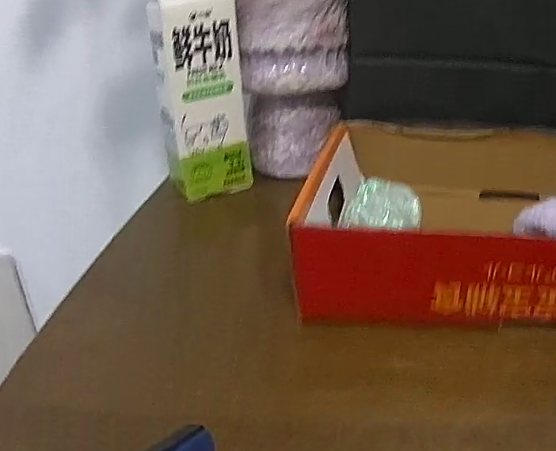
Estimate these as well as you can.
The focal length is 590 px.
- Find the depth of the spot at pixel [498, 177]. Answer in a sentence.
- It's roughly 533 millimetres from the lens.
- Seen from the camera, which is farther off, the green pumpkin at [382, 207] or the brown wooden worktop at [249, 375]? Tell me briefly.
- The green pumpkin.
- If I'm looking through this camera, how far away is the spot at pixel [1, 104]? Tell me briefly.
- 788 millimetres, roughly.
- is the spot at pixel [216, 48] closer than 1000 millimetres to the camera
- Yes
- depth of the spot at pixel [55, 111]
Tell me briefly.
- Close to 776 millimetres.
